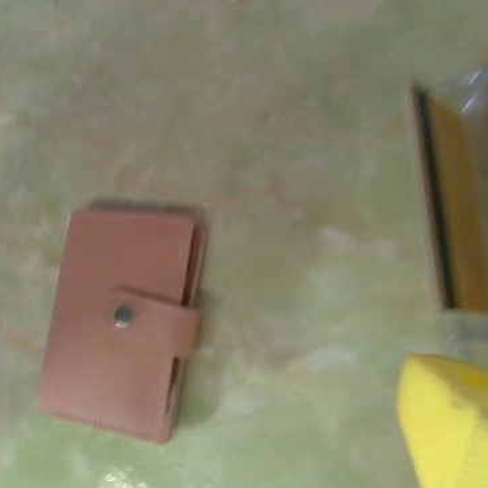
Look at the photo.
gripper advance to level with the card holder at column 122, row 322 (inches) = 5.1
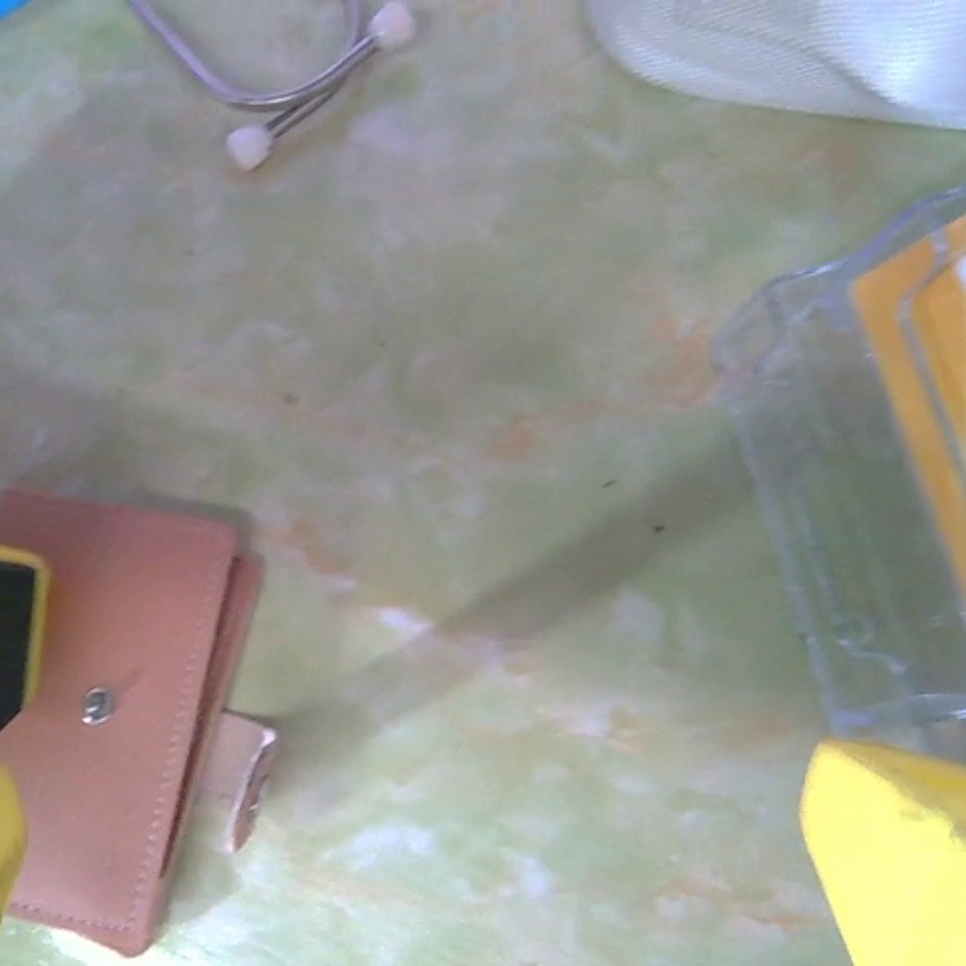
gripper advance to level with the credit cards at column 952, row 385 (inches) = 3.4
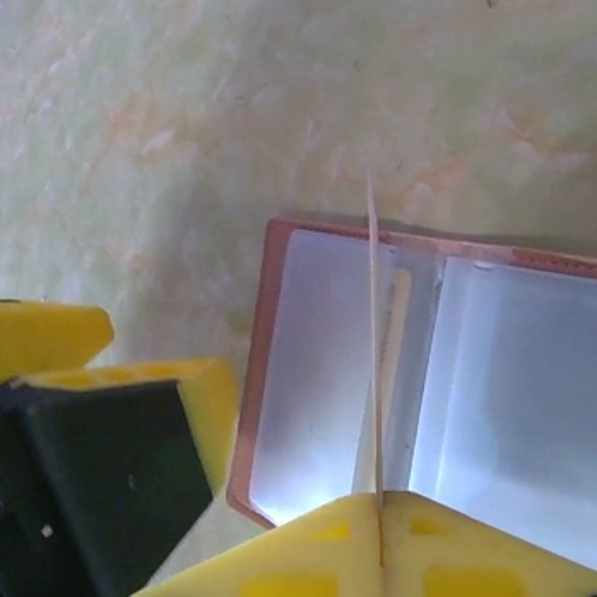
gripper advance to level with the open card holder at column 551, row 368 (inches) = 2.6
